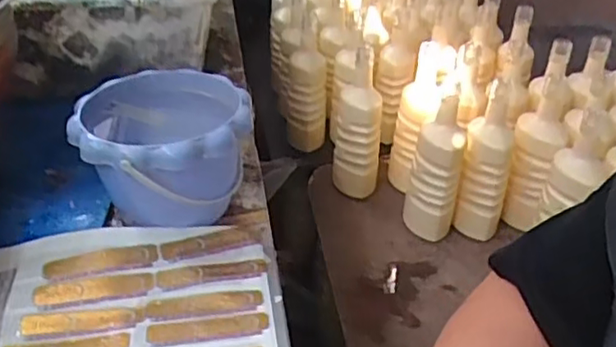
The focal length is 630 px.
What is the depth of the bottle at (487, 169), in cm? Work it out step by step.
Edges: (498, 78), (475, 239)
Real size ≈ 25.7 cm
Apparent size = √((498 - 475)² + (239 - 78)²) = 163 px
Distance = focal length · real size / apparent size = 630 · 25.7 / 163 = 99.3 cm
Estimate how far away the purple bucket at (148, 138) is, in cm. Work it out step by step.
Edges: (66, 128), (252, 128)
Real size ≈ 17.3 cm
Apparent size = 252 - 66 = 186 px
Distance = focal length · real size / apparent size = 630 · 17.3 / 186 = 58.6 cm
